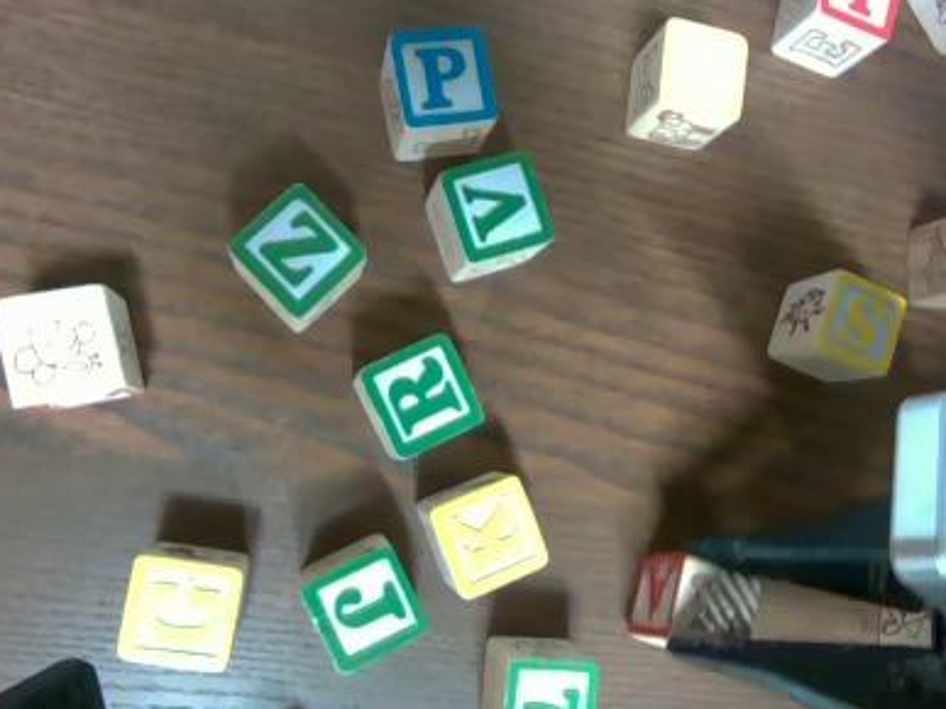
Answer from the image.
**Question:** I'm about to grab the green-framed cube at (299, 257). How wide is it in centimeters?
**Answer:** roughly 3.1 cm

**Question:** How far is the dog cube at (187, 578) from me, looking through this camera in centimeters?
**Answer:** roughly 22.4 cm

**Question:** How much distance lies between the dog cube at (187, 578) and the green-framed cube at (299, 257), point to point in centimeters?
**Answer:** roughly 9.7 cm

